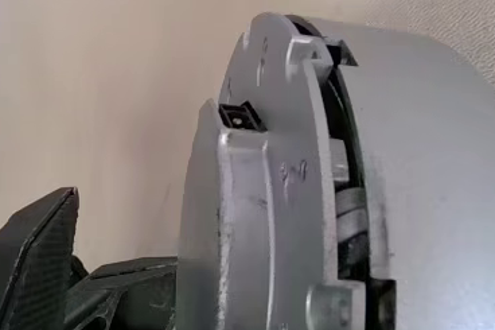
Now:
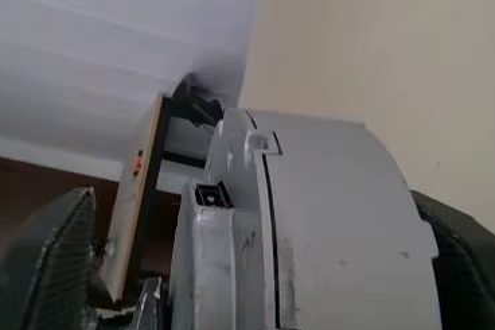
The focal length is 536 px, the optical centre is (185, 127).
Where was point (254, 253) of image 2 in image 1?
on the gripper
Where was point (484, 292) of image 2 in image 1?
on the gripper
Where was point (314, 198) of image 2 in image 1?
moved
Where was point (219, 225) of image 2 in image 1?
moved
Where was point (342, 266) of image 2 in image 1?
moved
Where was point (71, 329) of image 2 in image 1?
on the gripper
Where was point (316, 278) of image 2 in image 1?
moved
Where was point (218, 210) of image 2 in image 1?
on the gripper
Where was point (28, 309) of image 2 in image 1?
on the gripper
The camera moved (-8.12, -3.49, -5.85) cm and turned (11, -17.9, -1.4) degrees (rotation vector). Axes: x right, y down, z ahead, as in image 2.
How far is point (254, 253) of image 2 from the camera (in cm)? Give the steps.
In image 1: it moves with the camera, so can't triangulate
Depth ≈ 7.5 cm
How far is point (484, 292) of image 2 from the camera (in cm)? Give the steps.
In image 1: it moves with the camera, so can't triangulate
Depth ≈ 7.0 cm
